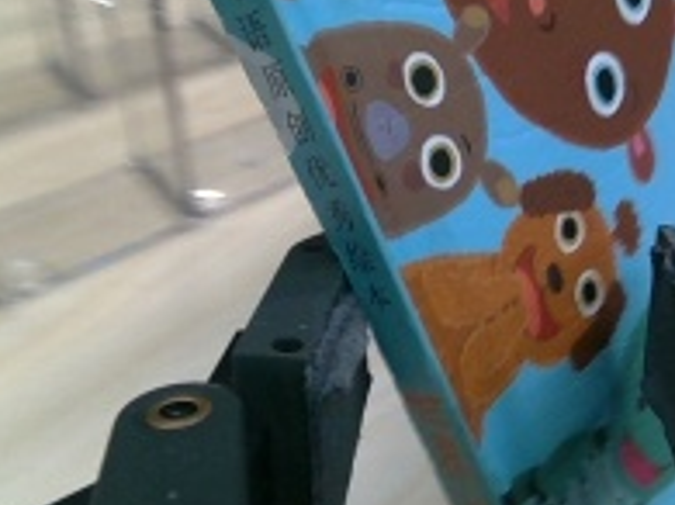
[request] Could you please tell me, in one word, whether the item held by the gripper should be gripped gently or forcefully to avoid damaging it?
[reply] Gently
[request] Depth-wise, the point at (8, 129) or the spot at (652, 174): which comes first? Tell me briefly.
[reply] the spot at (652, 174)
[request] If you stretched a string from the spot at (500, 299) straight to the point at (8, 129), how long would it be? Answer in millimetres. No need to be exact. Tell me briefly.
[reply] Somewhere around 319 mm.
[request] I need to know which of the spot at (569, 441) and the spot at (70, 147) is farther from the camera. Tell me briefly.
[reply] the spot at (70, 147)
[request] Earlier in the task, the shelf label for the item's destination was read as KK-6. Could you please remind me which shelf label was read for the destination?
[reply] Shelf label KK-6
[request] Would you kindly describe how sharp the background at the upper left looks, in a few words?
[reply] Blurry and out of focus
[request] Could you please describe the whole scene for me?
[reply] A dark gripper is holding a tilted blue book or box decorated with cartoon animals, including an orange-brown dog with its mouth open. Behind it is a pale, light-coloured surface, with some blurry shiny metal or clear shapes at the upper left.
